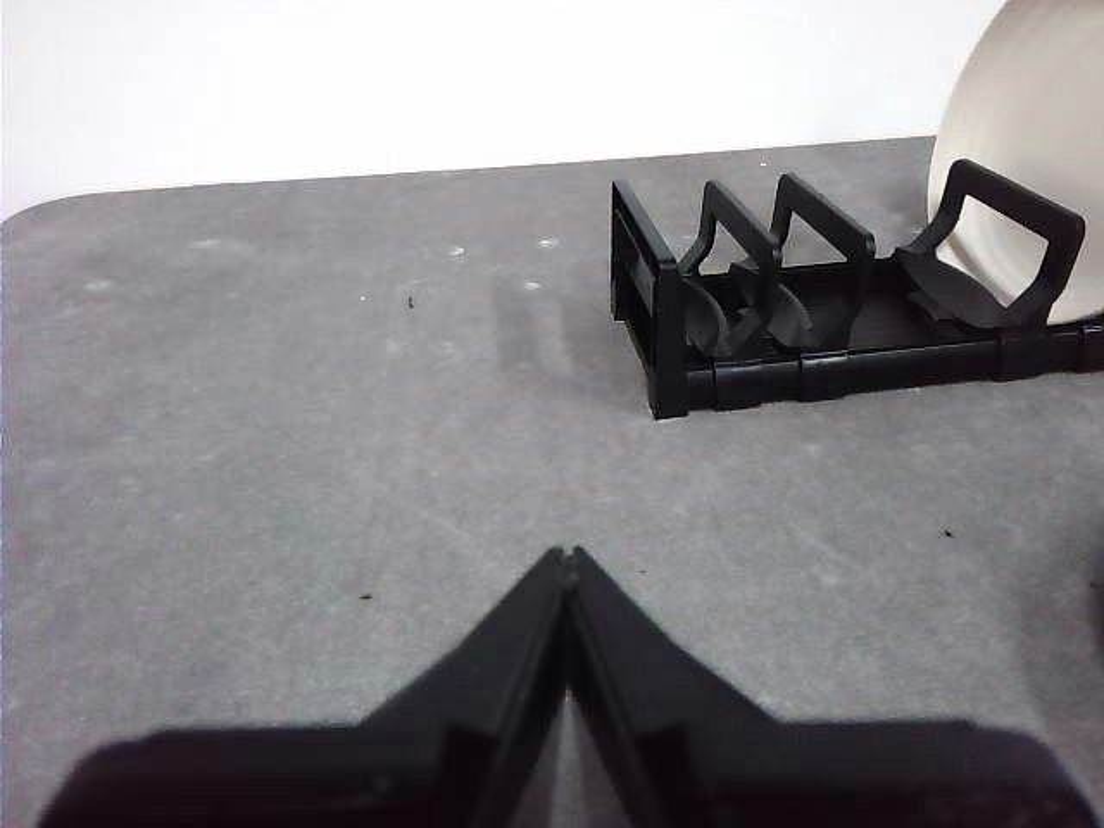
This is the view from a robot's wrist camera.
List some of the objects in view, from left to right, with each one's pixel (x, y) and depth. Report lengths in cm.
black object: [725, 325]; 40.3 cm
white plate: [1027, 104]; 44.6 cm

